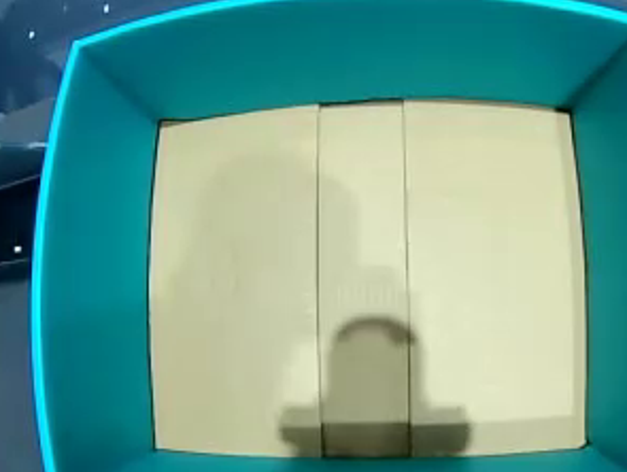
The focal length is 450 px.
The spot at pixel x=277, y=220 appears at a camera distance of 0.353 m.
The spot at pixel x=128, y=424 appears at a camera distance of 0.304 m.
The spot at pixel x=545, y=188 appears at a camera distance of 0.326 m.
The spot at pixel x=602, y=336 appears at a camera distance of 0.274 m.
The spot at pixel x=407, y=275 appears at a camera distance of 0.329 m.
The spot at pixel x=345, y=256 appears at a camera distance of 0.339 m.
